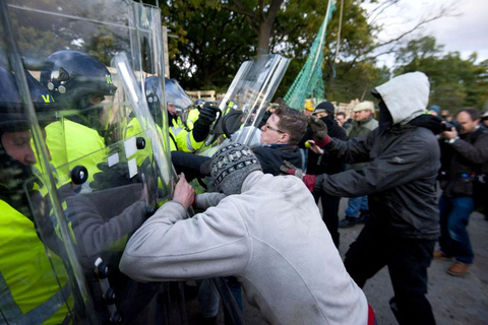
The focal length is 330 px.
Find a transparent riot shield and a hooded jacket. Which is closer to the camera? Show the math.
Transparent riot shield: at (247, 101), depth ≈ 224.7 cm
Hooded jacket: at (394, 164), depth ≈ 196.2 cm
Depths: 196.2 < 224.7
Closer to the camera: hooded jacket
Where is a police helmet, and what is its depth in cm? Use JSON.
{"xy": [75, 78], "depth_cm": 112.5}
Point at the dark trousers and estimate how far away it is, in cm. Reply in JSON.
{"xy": [455, 228], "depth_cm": 306.9}
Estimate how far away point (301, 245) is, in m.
1.198
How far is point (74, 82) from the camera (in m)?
1.136
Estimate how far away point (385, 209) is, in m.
2.090
